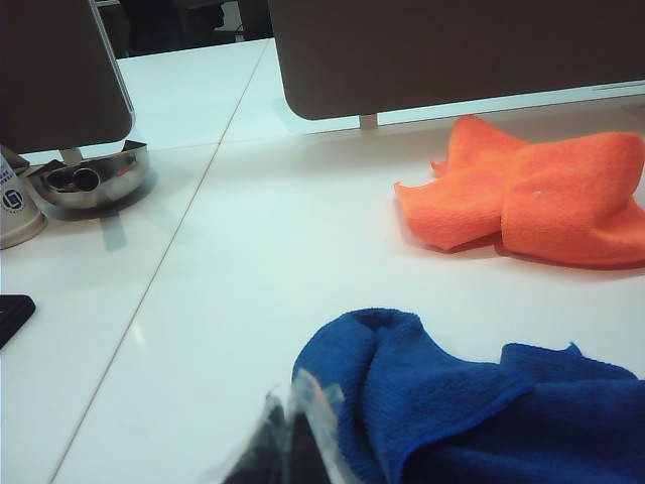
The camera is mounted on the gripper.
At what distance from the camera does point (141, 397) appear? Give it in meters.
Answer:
about 0.275 meters
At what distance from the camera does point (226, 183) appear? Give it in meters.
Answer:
about 0.512 meters
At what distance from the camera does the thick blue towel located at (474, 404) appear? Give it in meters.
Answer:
about 0.192 meters
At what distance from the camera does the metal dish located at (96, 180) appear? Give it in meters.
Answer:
about 0.457 meters
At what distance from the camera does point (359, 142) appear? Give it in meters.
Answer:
about 0.563 meters
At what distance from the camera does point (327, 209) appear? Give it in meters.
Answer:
about 0.436 meters
